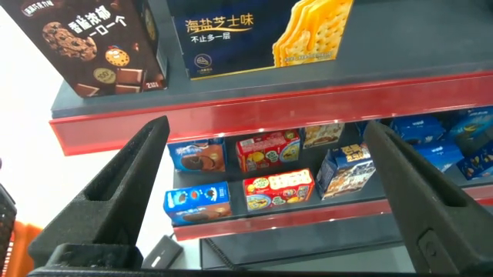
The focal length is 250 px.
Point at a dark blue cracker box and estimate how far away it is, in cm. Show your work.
Position in the image: (197, 204)
Opposite edges: (164, 209), (229, 199)
Size in the image = sqrt((229 - 164)^2 + (209 - 199)^2) = 66 px
Real size ≈ 12.8 cm
Depth = focal length * real size / size in the image = 250 * 12.8 / 66 = 48.5 cm
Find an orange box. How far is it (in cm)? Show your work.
Position in the image: (273, 191)
Opposite edges: (245, 195), (314, 183)
Size in the image = sqrt((314 - 245)^2 + (195 - 183)^2) = 70 px
Real size ≈ 14.0 cm
Depth = focal length * real size / size in the image = 250 * 14.0 / 70 = 50.0 cm
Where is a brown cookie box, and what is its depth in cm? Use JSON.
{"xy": [95, 35], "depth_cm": 18.9}
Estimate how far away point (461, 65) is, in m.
0.25
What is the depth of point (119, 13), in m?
0.18
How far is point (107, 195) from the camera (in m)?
0.08
